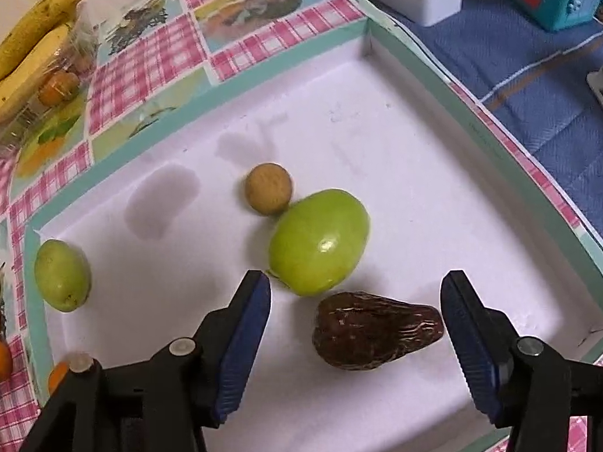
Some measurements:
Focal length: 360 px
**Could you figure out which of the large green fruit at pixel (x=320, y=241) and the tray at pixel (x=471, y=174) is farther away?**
the tray

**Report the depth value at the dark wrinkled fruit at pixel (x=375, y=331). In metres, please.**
0.13 metres

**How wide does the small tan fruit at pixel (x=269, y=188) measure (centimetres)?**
3 centimetres

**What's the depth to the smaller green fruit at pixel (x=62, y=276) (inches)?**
6 inches

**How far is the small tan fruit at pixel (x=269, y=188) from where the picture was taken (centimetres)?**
18 centimetres

